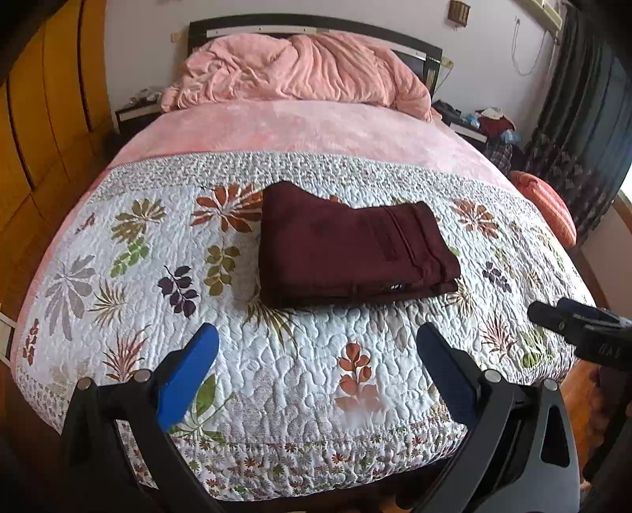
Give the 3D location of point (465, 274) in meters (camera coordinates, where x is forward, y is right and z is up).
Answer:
(0.410, 0.287, -0.028)

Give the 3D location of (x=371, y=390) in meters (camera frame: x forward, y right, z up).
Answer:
(0.268, 0.068, -0.164)

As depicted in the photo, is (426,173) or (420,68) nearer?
(426,173)

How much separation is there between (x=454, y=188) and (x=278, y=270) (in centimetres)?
61.0

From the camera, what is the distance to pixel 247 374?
0.262 m

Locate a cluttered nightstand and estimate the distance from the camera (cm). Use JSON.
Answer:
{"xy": [486, 122], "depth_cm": 148.3}

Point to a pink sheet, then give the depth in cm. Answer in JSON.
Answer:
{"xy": [308, 126], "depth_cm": 77.6}

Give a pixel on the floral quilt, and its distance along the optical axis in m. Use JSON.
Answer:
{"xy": [277, 375], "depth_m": 0.268}

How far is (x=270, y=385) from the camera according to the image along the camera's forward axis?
0.258m

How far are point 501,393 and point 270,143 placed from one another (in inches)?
29.09

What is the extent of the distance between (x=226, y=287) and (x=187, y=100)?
1.115 m

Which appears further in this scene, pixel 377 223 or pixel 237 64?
pixel 237 64

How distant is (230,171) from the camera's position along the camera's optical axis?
520 millimetres

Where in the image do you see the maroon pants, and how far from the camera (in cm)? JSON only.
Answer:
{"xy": [348, 249], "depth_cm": 33.9}

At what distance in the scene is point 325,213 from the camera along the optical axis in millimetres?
381

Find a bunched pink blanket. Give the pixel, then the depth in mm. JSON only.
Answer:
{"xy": [300, 71], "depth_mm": 941}

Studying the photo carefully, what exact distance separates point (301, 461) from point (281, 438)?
36 mm

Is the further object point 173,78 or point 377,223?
point 173,78

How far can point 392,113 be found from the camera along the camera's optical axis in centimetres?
111.7

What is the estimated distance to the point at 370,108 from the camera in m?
1.097

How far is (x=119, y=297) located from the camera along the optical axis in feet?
0.935

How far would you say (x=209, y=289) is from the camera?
1.066ft
